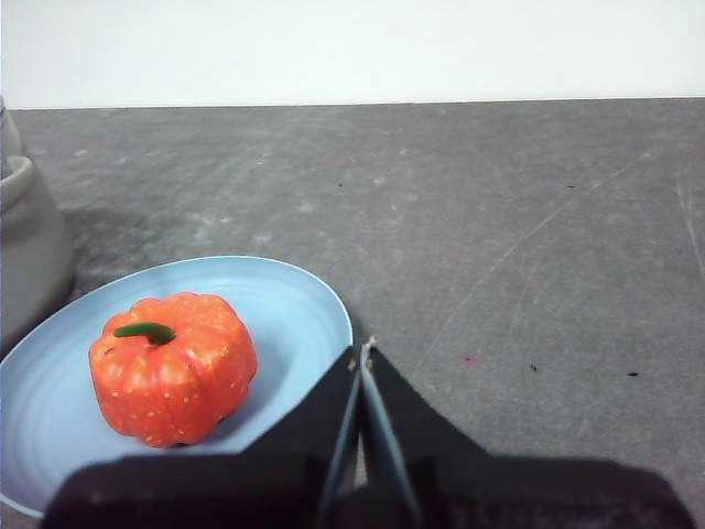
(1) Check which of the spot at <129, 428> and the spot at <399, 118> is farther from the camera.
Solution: Probably the spot at <399, 118>.
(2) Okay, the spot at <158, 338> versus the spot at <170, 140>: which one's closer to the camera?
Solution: The spot at <158, 338> is closest.
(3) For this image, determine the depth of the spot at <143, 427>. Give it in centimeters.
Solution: It's roughly 23.6 centimeters from the lens.
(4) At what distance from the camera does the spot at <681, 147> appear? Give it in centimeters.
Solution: Depth: 52.7 centimeters.
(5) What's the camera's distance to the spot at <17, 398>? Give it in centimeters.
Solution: Approximately 27.7 centimeters.
